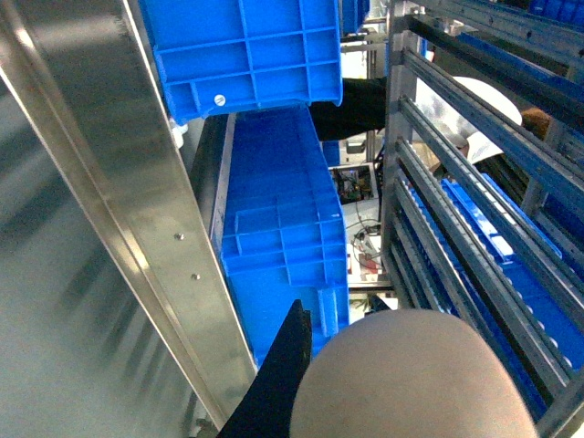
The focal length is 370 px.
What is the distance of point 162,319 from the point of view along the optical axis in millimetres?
410

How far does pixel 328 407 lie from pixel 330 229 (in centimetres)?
38.9

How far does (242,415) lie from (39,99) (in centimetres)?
28.4

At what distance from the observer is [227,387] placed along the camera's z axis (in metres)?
0.506

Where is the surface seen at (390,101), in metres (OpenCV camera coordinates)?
(0.297, -0.419, 1.227)

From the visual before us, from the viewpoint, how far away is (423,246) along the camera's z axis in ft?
4.006

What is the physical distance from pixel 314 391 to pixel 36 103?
0.293 m

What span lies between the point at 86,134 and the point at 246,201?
243mm

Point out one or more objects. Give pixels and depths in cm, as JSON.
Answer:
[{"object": "beige tray", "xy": [411, 382], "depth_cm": 6.7}]

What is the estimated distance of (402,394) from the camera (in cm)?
6.6

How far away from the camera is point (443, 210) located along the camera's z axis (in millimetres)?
1002

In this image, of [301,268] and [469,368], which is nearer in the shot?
[469,368]

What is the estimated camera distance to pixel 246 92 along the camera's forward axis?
0.335 metres

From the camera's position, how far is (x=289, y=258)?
0.473 meters

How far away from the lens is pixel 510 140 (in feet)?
2.146

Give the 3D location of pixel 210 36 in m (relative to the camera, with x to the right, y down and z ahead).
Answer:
(-0.078, -0.164, 0.314)

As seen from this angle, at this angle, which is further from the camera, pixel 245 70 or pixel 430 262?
pixel 430 262

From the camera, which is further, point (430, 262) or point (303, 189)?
point (430, 262)
